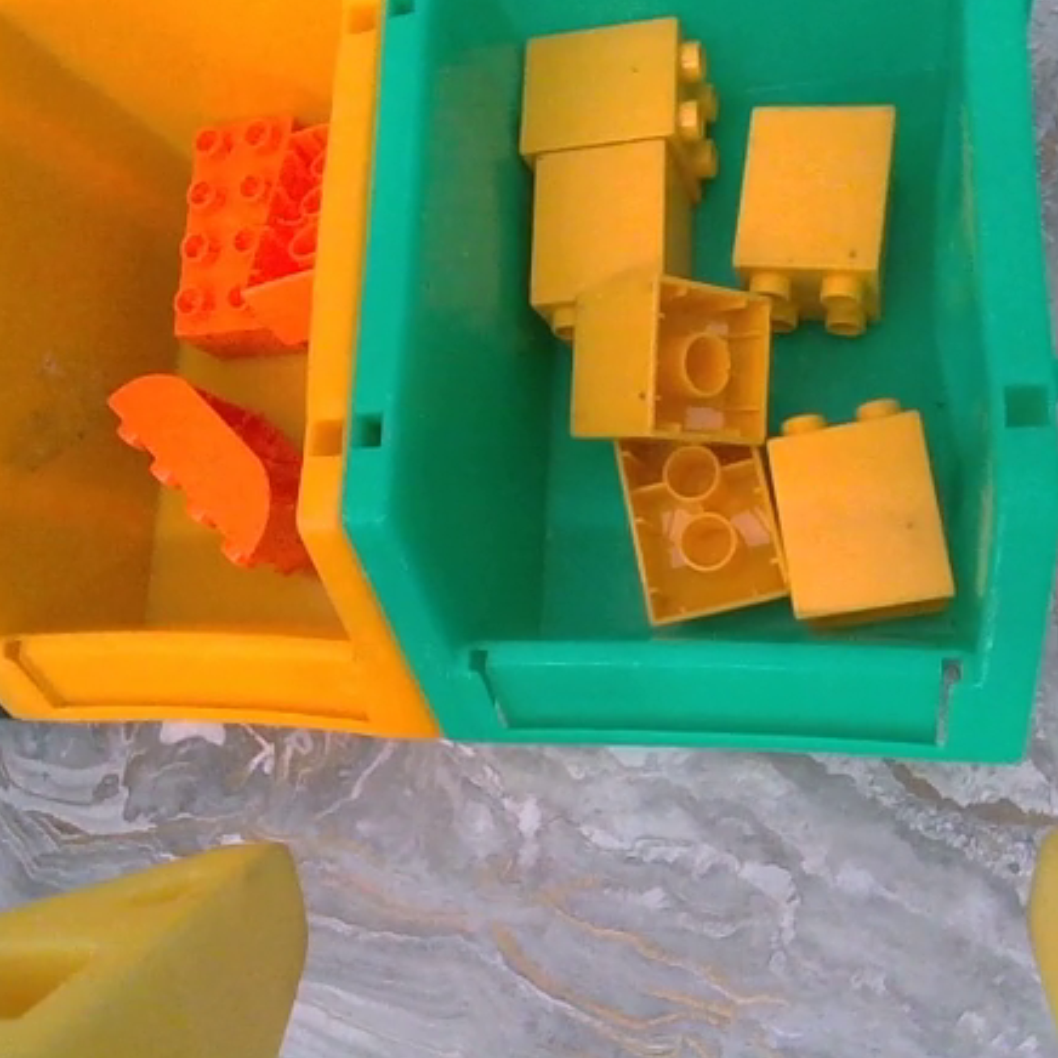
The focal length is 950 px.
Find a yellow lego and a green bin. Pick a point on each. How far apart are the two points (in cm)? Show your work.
Yellow lego: at (816, 161), depth ≈ 20.6 cm
Green bin: at (488, 530), depth ≈ 20.6 cm
Offset in the image plane ≈ 10.8 cm
Depth offset = 20.6 - 20.6 = 0.0 cm
Distance = √(offset in the image plane² + depth offset²) = √(10.8² + 0.0²) = 10.8 cm
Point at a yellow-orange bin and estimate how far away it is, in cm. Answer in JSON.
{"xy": [61, 573], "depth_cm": 24.1}
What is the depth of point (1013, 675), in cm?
16.4
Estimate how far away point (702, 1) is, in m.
0.214
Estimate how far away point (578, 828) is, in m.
0.230
